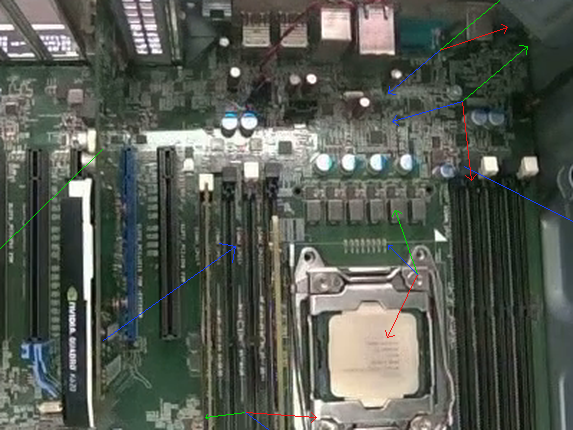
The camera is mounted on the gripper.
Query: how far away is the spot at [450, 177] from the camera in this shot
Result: 29.0 cm.
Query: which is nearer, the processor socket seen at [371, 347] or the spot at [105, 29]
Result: The spot at [105, 29].
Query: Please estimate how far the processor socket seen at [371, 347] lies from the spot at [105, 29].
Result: 18.1 cm.
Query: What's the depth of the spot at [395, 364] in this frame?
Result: 27.0 cm.
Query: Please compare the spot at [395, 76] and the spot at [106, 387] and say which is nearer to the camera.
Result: The spot at [106, 387].
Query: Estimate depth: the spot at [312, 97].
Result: 28.7 cm.
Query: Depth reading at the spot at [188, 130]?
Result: 27.7 cm.
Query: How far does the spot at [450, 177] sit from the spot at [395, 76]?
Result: 5.7 cm.
